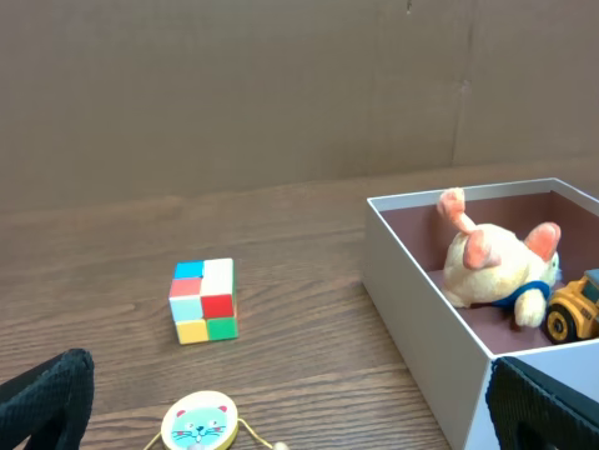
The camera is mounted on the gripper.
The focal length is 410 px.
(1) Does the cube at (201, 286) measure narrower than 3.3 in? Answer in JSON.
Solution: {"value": true}
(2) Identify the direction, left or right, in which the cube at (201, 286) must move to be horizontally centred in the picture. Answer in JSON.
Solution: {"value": "right"}
